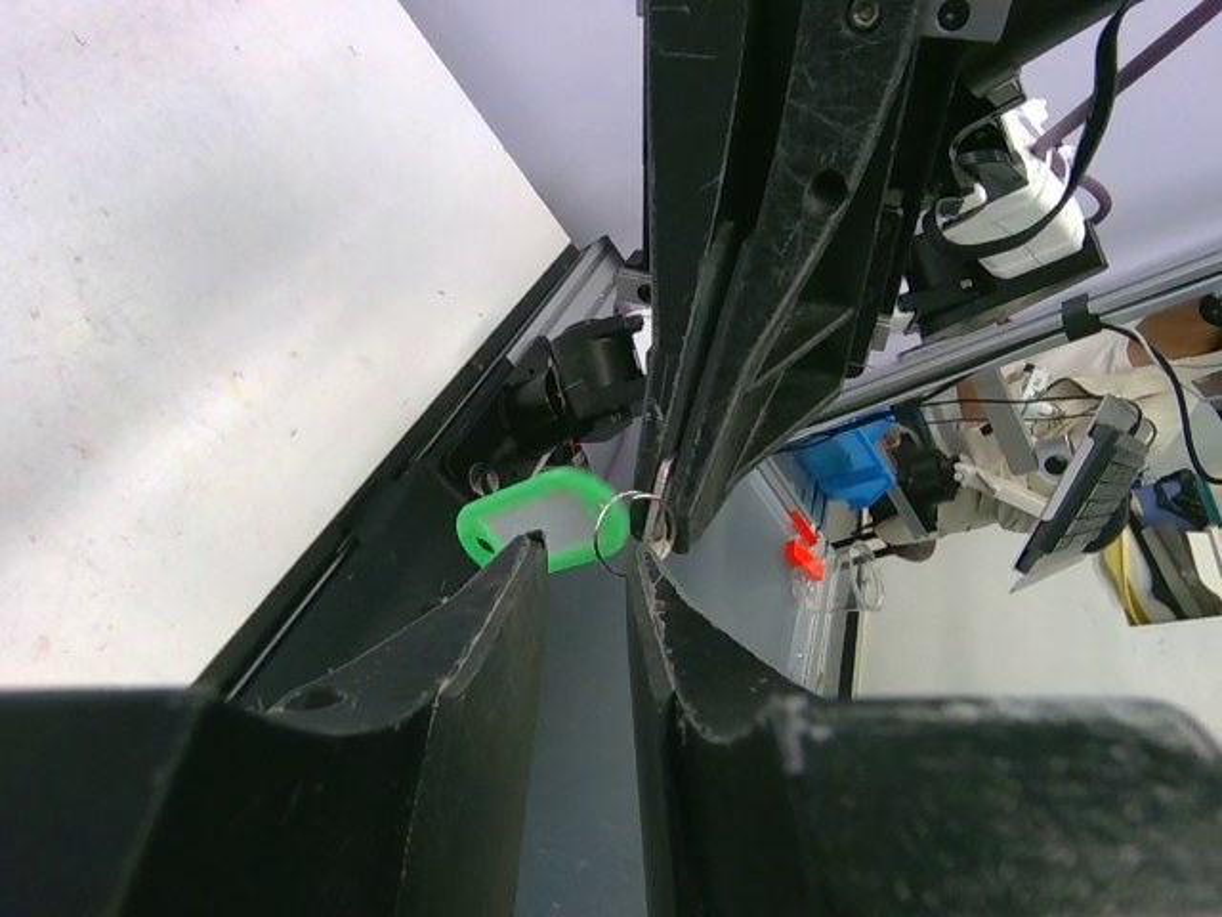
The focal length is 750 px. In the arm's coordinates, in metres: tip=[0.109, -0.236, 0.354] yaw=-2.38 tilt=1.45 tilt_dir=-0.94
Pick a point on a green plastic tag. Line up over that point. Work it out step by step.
Green plastic tag: at (562, 501)
Spot straight below the gripper: (41, 728)
Offset right in the picture: about 0.003 m
Offset up in the picture: about 0.015 m
Picture right, in the arm's axes = (cos(yaw), sin(yaw)) = (cos(-2.38), sin(-2.38)) = (-0.724, -0.690)
Picture up, in the arm's axes = (-sin(yaw), cos(yaw)) = (0.690, -0.724)
Move = offset right * picture right + offset up * picture up = 0.003 * (-0.724, -0.690) + 0.015 * (0.690, -0.724) = (0.008, -0.013) m
Goal = tip + move = (0.109, -0.236) + (0.008, -0.013) = (0.117, -0.249) m
Distance to move = sqrt(0.008^2 + (-0.013)^2) = 0.015 m
Lined up before the move (within 0.02 m)? 0.015 < 0.02, so yes
